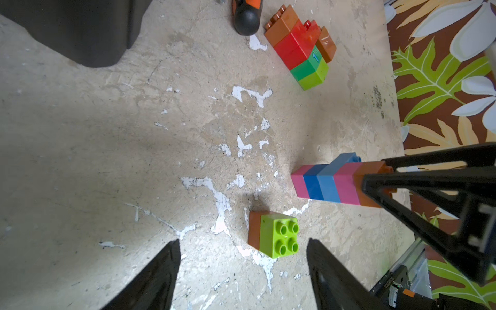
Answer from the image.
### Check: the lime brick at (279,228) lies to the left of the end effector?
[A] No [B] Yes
A

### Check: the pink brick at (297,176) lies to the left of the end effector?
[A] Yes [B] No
B

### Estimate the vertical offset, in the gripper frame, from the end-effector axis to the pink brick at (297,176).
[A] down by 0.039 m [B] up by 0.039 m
A

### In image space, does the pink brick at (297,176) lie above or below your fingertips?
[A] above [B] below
A

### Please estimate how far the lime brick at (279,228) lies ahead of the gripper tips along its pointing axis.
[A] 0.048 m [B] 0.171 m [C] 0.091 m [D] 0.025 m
A

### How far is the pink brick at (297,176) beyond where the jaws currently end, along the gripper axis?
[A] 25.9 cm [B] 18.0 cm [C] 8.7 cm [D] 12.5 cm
D

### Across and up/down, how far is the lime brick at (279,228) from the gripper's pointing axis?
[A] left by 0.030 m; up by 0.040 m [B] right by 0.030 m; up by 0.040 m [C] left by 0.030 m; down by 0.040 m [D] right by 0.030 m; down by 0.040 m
D

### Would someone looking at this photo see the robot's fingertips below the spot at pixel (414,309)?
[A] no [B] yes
A

